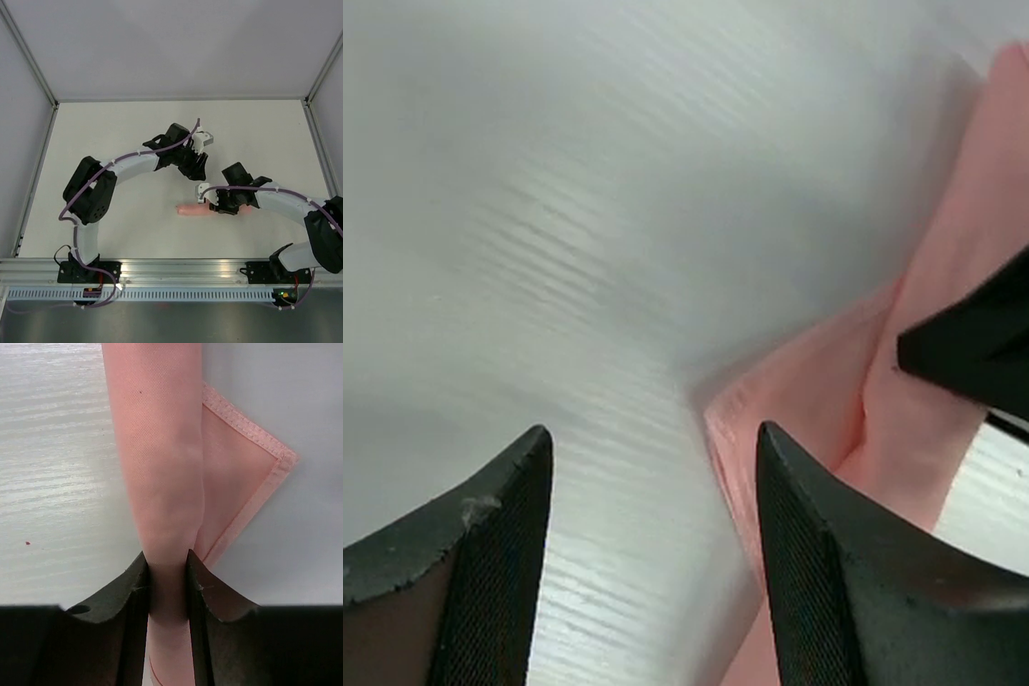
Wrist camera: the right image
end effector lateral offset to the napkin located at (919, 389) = 8.7 cm to the right.
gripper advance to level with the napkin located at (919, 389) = 5.5 cm.
